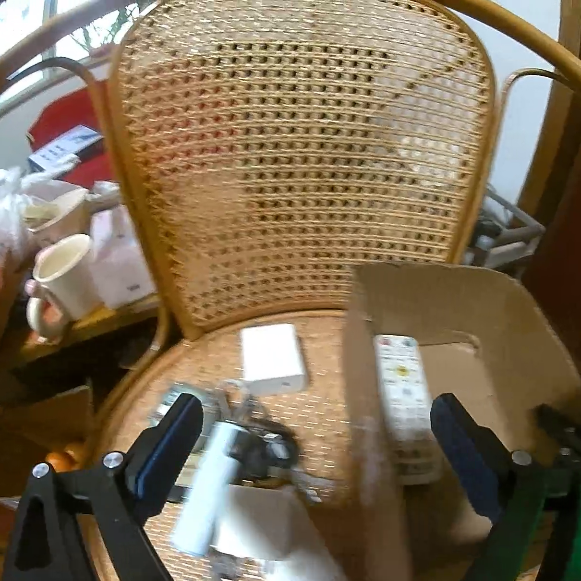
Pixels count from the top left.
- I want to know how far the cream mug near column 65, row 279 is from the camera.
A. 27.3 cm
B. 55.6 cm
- A
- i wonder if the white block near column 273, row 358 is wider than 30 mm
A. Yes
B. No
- A
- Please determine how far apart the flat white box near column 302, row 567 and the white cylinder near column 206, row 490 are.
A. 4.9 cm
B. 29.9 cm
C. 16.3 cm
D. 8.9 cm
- D
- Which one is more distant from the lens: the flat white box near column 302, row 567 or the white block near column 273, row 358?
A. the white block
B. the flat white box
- A
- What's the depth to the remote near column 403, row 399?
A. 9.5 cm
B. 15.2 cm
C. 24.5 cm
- C
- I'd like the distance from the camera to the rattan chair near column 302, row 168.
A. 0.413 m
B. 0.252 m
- B
